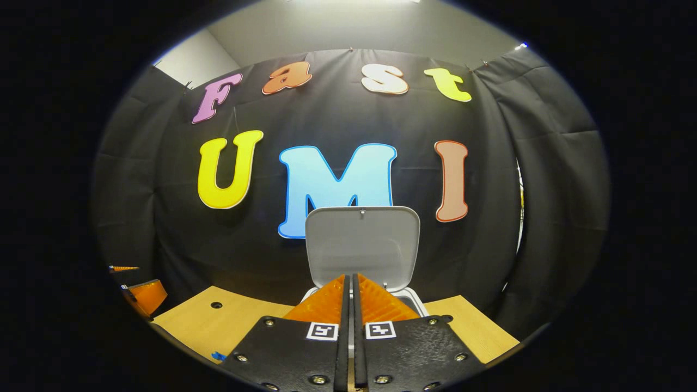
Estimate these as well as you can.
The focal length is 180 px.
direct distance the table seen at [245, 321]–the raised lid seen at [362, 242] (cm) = 51.9
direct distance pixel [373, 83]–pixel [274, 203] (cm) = 52.6
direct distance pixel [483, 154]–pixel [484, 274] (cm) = 52.6
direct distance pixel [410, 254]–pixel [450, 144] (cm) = 42.4
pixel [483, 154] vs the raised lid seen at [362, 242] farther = pixel [483, 154]
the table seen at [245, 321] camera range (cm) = 40.1
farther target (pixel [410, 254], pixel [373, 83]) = pixel [373, 83]
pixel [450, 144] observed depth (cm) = 43.9
